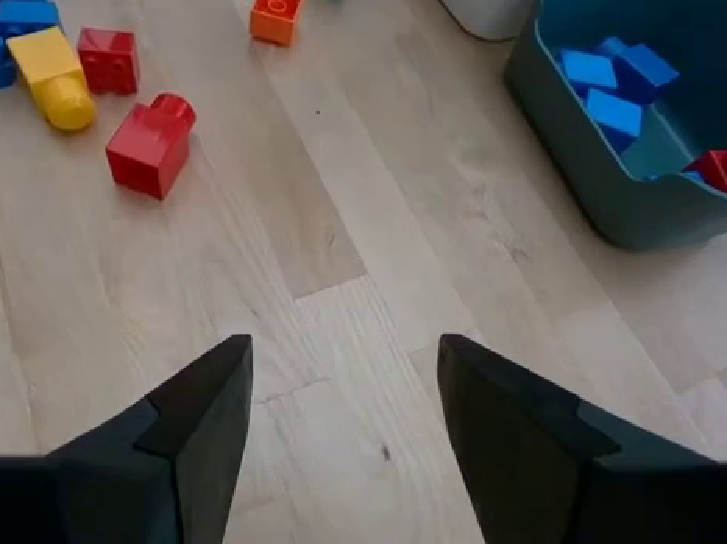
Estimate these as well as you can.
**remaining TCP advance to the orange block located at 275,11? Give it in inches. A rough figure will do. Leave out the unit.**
12

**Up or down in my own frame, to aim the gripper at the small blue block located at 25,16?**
up

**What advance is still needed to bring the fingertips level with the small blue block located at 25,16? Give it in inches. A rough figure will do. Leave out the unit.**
10

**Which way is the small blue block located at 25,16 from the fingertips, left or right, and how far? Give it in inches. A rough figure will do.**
left by 7

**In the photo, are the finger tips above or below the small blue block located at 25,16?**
below

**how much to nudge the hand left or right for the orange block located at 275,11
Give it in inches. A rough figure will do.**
left by 1

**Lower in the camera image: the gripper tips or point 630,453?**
point 630,453

